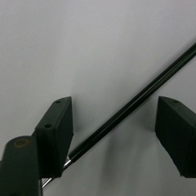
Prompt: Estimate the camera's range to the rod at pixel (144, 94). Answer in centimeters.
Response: Roughly 11.0 cm.

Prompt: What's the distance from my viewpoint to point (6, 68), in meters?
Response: Roughly 0.116 m.

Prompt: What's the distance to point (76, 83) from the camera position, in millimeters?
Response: Roughly 114 mm.

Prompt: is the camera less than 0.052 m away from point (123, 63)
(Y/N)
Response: N.

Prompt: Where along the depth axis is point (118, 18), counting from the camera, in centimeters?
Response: Roughly 11.0 cm.

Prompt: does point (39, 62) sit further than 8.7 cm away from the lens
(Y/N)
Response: Y.

